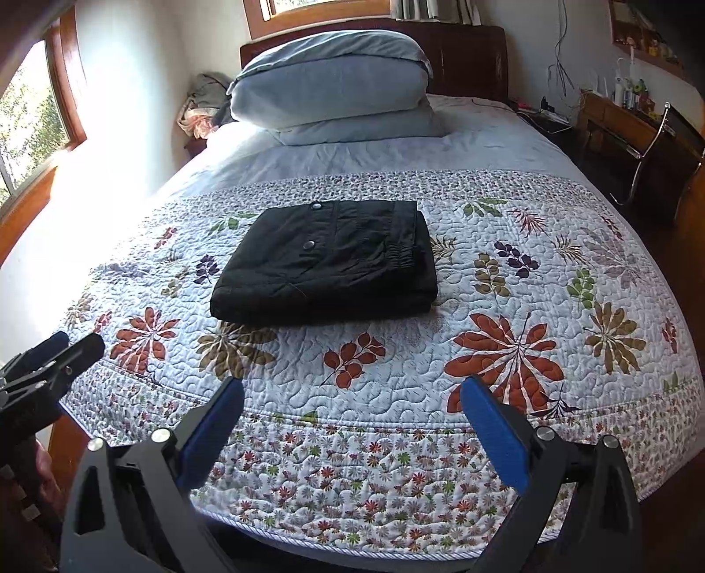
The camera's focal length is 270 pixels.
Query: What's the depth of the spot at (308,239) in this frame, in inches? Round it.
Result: Estimated at 16 in.
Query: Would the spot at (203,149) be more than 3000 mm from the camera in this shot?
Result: Nope.
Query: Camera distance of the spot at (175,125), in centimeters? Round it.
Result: It's 138 cm away.
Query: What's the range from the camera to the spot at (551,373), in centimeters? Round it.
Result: Roughly 27 cm from the viewpoint.
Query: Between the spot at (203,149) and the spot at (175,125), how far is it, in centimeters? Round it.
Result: I get 33 cm.
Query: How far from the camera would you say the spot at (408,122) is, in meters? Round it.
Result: Its depth is about 0.79 m.
